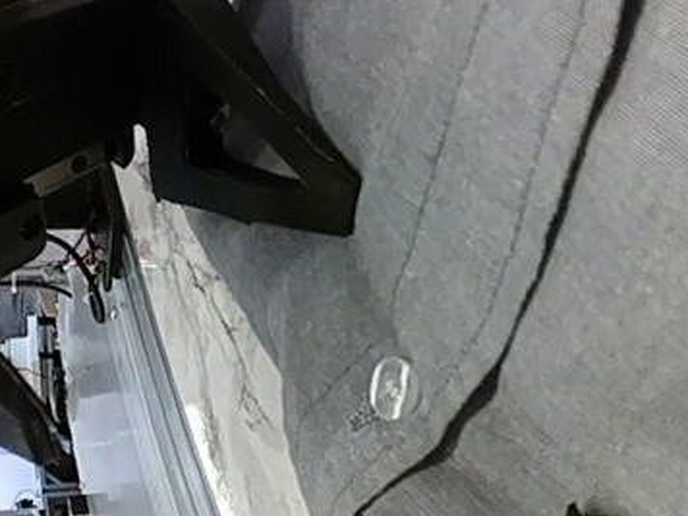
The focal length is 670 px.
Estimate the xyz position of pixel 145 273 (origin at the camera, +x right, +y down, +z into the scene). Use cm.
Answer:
(-12.4, 1.0, 40.4)

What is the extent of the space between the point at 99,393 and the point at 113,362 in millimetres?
105

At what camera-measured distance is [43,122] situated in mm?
159

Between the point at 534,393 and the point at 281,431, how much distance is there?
12.8cm

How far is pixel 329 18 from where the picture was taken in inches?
6.12

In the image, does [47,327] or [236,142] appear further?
[47,327]

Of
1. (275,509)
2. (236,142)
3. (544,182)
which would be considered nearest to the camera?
(544,182)

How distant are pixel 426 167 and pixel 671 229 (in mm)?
53

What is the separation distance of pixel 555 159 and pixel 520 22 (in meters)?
0.025

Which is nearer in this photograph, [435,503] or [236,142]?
[435,503]

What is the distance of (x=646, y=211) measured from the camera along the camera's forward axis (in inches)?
3.52

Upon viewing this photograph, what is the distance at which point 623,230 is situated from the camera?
93 mm

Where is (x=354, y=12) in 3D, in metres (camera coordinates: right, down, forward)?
(0.003, -0.056, 0.146)

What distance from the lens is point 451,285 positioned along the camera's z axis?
0.406 ft

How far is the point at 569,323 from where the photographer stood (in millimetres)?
103

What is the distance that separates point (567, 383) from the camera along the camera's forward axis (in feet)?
0.342

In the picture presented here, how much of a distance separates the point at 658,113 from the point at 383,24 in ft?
0.229

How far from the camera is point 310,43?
163 millimetres

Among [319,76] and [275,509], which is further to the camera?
[275,509]

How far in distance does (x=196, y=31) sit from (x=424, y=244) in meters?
0.078

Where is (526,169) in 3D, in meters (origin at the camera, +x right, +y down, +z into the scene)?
(0.030, -0.015, 0.106)

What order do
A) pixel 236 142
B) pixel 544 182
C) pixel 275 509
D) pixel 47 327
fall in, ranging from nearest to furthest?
pixel 544 182 < pixel 236 142 < pixel 275 509 < pixel 47 327

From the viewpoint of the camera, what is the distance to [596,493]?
0.325 ft
